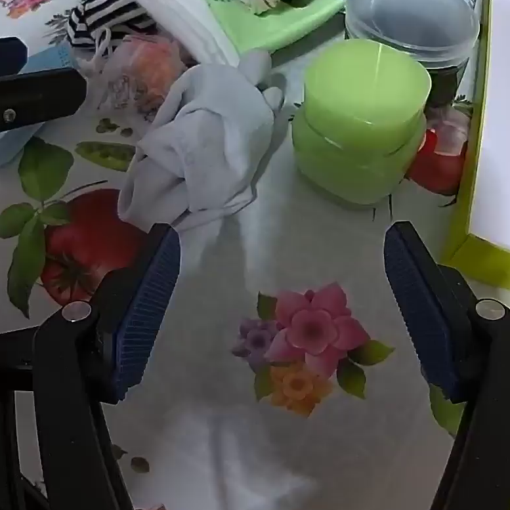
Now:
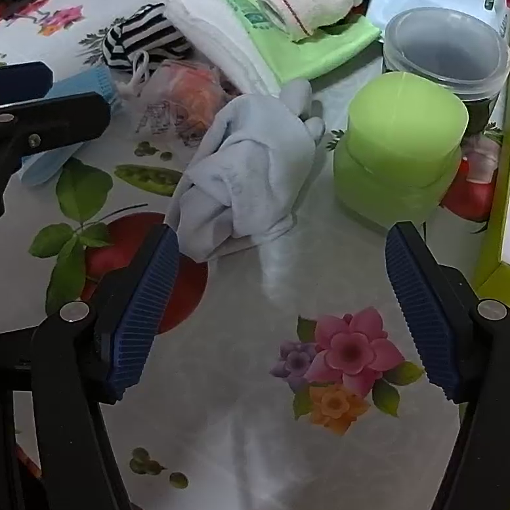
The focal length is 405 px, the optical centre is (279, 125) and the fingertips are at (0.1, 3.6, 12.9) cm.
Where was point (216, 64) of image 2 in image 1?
[177, 38]
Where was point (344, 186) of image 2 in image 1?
[305, 157]
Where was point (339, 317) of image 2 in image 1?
[300, 293]
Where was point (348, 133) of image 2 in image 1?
[306, 102]
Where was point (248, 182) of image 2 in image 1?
[201, 151]
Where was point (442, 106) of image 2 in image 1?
[403, 73]
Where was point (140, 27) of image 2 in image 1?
[103, 4]
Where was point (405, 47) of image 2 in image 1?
[368, 16]
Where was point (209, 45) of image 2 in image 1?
[169, 19]
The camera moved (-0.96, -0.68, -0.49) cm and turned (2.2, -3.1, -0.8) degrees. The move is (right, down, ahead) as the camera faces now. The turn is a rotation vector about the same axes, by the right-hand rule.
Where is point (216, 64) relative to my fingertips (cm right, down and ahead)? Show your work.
Same point in image 1: (177, 38)
Lens distortion: too large to triangulate
Depth by eye ≈ 24.2 cm
Right of the camera = (x - centre x) × depth / focal length = (216 - 279) × 24.2 / 405 = -3.8 cm
Down from the camera = (y - centre y) × depth / focal length = (64 - 125) × 24.2 / 405 = -3.6 cm
From the fingertips = (right, down, depth) - fingertips = (-3.8, -3.6, 24.2) - (0.1, 3.6, 12.9) = (-3.9, -7.2, 11.3) cm
Between the fingers? no
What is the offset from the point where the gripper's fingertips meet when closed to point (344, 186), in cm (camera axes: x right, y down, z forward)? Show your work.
Same point in image 1: (305, 157)
Lens distortion: too large to triangulate
Depth by eye ≈ 18.2 cm
Right of the camera = (x - centre x) × depth / focal length = (344 - 279) × 18.2 / 405 = 2.9 cm
Down from the camera = (y - centre y) × depth / focal length = (186 - 125) × 18.2 / 405 = 2.7 cm
From the fingertips = (right, down, depth) - fingertips = (2.9, 2.7, 18.2) - (0.1, 3.6, 12.9) = (2.8, -0.9, 5.3) cm
Between the fingers? no
